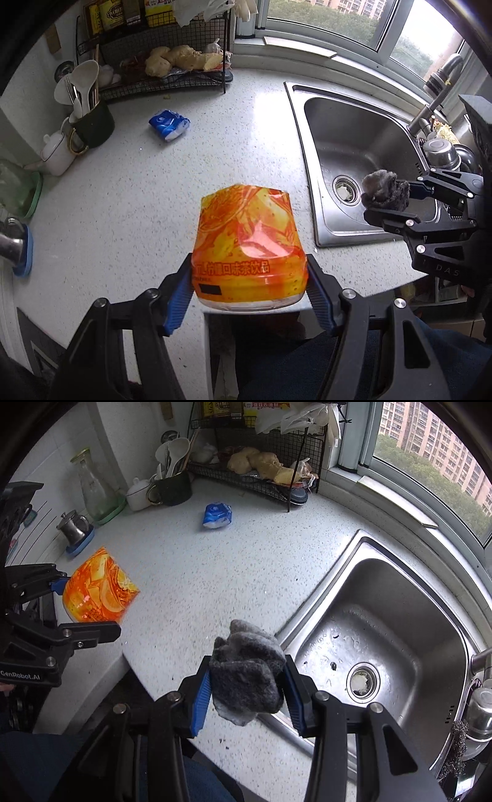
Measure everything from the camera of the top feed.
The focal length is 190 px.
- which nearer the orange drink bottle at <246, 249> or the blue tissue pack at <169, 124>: the orange drink bottle
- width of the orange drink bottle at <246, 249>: 0.06 meters
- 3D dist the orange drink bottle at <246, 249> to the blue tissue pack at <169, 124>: 0.27 meters
